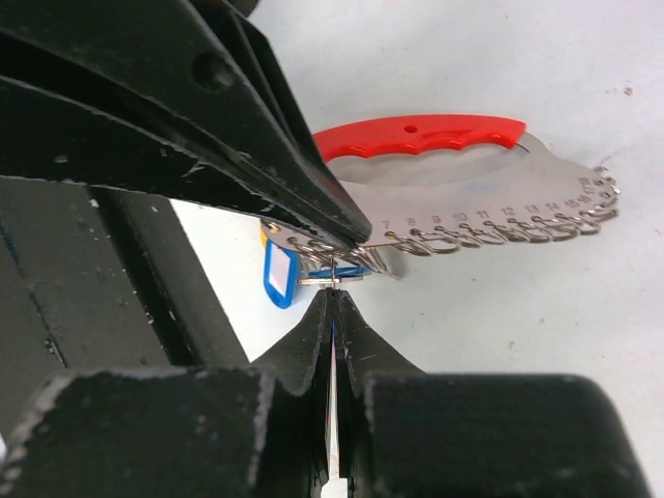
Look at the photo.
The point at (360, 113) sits 223 millimetres from the camera.
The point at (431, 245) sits 166 millimetres from the camera.
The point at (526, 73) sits 213 millimetres from the camera.
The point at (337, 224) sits 130 millimetres from the camera.
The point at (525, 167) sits 181 millimetres from the camera.
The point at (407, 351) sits 224 millimetres from the camera.
